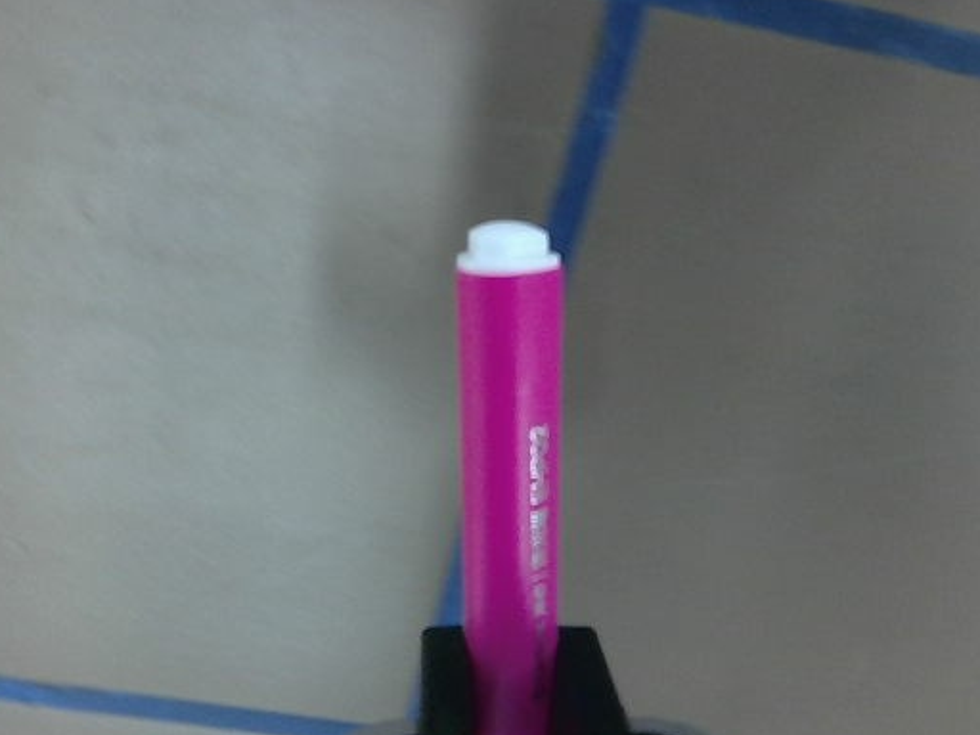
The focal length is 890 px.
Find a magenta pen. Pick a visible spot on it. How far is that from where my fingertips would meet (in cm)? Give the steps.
Where the fingertips would meet: pixel (508, 683), depth: about 16.0 cm
Magenta pen: pixel (508, 270), depth: about 12.8 cm
Ahead = object depth - fingertip depth = 12.8 - 16.0 = -3.2 cm
Right of the fingertips: about -0.3 cm
Down from the fingertips: about -7.1 cm
Straight-line distance = sqrt(ahead^2 + right^2 + down^2) = sqrt((-3.2)^2 + (-0.3)^2 + (-7.1)^2) = 7.8 cm
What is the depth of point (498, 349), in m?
0.131
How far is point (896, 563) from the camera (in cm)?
26.7
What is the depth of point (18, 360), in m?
0.231
